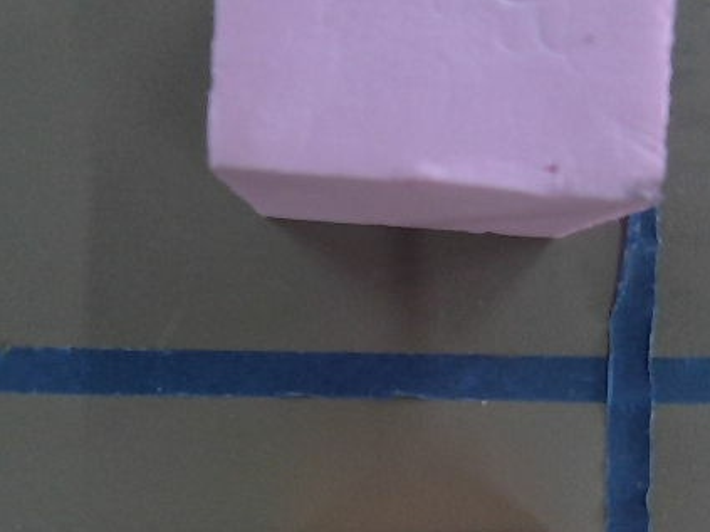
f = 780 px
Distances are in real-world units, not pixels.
Question: Determine the distance from pixel 135,168 to pixel 621,517.
Answer: Straight line: 12.7 cm.

Question: Find the depth of pixel 36,94.
Answer: Looks like 16.6 cm.

Question: Pixel 118,259 is how far from the camera?
Answer: I'd estimate 16.4 cm.

Question: How far off is pixel 477,373 from pixel 36,94?
Answer: About 10.9 cm, straight-line.

Question: What distance separates pixel 621,517 from the camera?
Answer: The camera is 16.2 cm from pixel 621,517.

Question: How far back from the lens is pixel 477,373?
Answer: 16.3 cm from the camera.

